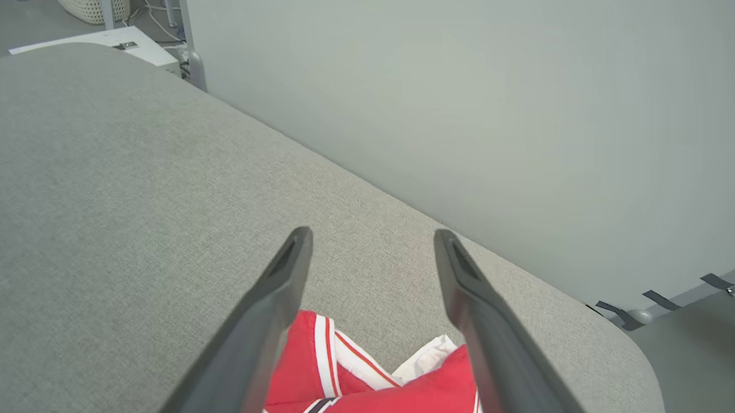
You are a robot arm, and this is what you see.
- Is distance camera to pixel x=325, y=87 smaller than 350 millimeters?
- no
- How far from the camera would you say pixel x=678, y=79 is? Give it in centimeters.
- Roughly 36.7 centimeters.
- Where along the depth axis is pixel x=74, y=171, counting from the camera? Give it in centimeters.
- 32.9 centimeters, roughly.
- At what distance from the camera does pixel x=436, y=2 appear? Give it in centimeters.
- It's roughly 44.4 centimeters from the lens.
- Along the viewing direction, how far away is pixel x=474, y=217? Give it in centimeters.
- 65.8 centimeters or so.
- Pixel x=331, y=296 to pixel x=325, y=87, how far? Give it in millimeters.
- That's roughly 468 millimeters.
